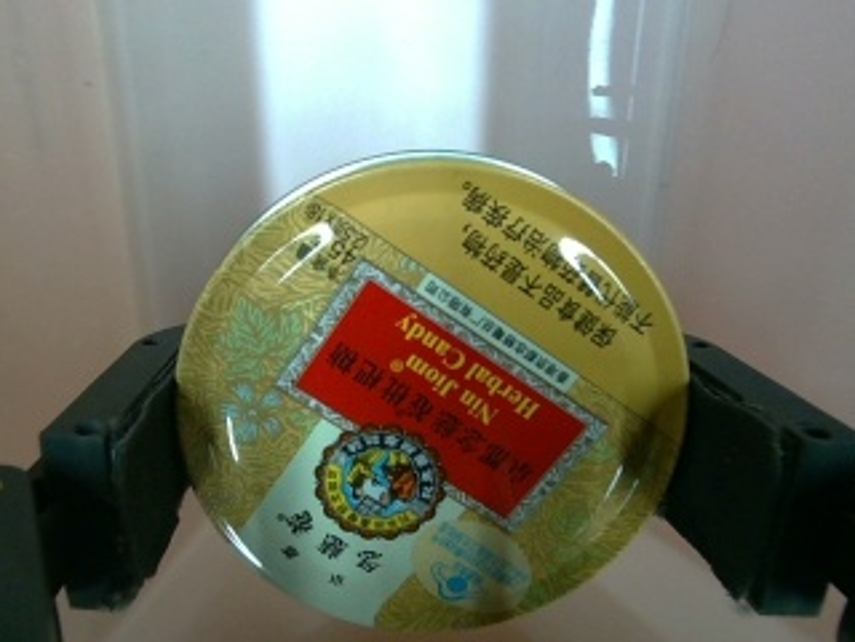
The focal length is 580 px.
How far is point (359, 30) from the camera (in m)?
0.14
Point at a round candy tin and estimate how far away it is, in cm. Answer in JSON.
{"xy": [431, 375], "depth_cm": 7.1}
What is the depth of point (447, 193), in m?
0.07
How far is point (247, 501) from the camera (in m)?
0.08
